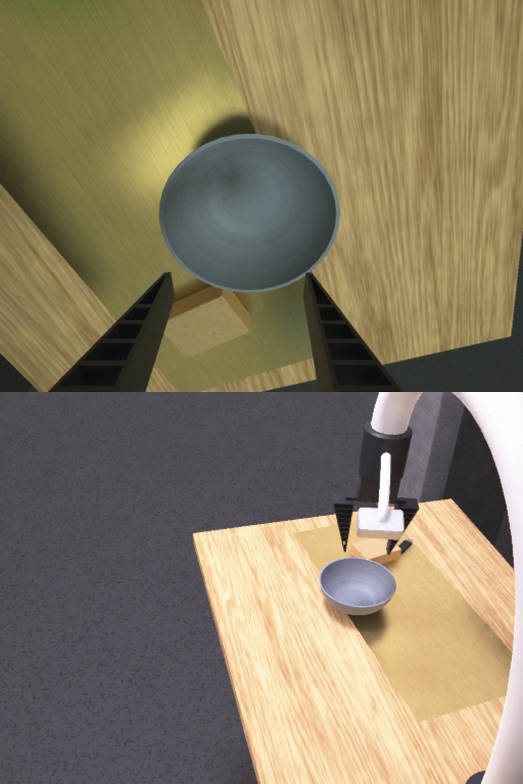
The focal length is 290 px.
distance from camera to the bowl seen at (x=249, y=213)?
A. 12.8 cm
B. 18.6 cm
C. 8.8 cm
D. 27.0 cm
D.

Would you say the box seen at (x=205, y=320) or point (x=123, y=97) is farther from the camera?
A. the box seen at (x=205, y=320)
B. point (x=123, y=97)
A.

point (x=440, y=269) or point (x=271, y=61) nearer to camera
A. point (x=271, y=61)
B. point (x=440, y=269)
A.

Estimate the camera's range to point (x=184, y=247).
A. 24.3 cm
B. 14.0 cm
A.

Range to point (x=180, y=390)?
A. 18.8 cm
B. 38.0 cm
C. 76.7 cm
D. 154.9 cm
B.

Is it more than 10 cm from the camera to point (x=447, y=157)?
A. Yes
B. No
A.

